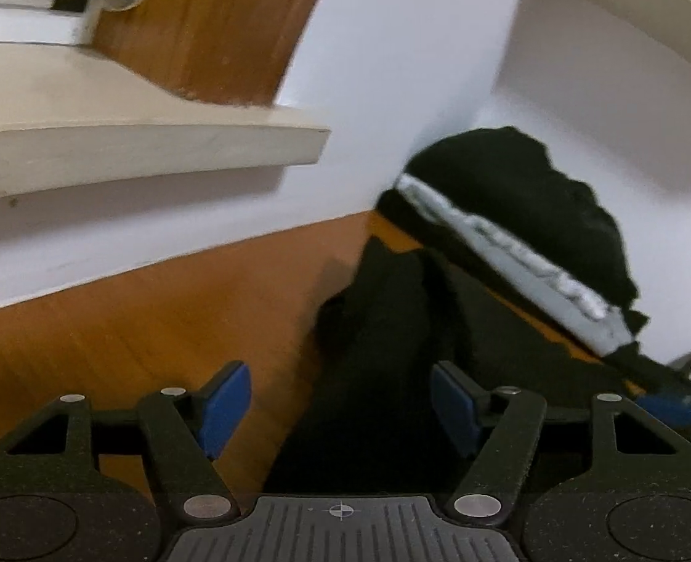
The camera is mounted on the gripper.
**I'd like the distance from the camera to the surface at column 295, row 11.
A) 63.8 cm B) 37.9 cm C) 22.5 cm**
C) 22.5 cm

**Distance of the surface at column 282, row 207 from the lens?
A) 79.6 cm B) 38.4 cm**
B) 38.4 cm

**How much extra depth does the surface at column 385, row 205 have over the surface at column 665, row 407?
A) 19.7 cm B) 13.6 cm C) 28.6 cm**
C) 28.6 cm

**So how far away from us is the surface at column 97, row 142 in this picture?
A) 9.5 cm B) 15.1 cm C) 5.9 cm**
B) 15.1 cm

**How far is the surface at column 97, row 142 away from the surface at column 56, row 345?
A) 7.1 cm B) 15.7 cm C) 10.6 cm**
C) 10.6 cm

**What's the depth of the surface at column 49, row 230 in this frame?
A) 12.6 cm B) 19.4 cm**
B) 19.4 cm

**How far are the surface at column 665, row 407 and the surface at column 295, row 11 from each other?
A) 22.3 cm B) 36.5 cm**
B) 36.5 cm

**If I'm looking through this camera, how far away is the surface at column 56, row 345?
A) 19.2 cm B) 11.7 cm C) 4.3 cm D) 7.1 cm**
A) 19.2 cm

